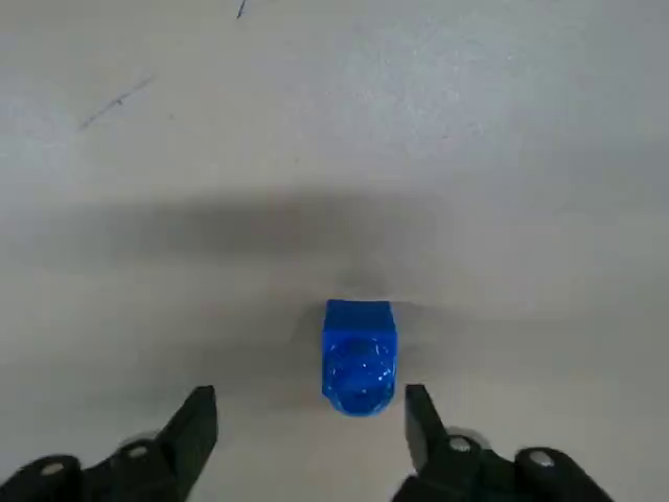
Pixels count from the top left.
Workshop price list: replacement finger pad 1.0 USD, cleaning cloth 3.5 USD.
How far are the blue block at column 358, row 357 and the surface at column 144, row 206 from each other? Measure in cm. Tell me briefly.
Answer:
Just about 12.2 cm.
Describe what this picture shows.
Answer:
A small, shiny blue object sits on a pale, scuffed surface, with two black gripper fingers reaching in from the bottom of the view.
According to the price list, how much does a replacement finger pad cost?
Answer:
A replacement finger pad costs 1.0 USD.
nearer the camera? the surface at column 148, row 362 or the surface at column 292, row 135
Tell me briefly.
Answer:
The nearer one is the surface at column 292, row 135.
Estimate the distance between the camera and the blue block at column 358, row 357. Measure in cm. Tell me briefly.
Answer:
That's 15.7 cm.
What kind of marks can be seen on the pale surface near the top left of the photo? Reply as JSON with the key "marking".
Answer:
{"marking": "thin dark scratch-like lines"}
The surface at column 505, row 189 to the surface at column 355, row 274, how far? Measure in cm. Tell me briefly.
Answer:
Looks like 7.9 cm.
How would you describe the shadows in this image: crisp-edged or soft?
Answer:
The shadows are soft, with blurry edges.
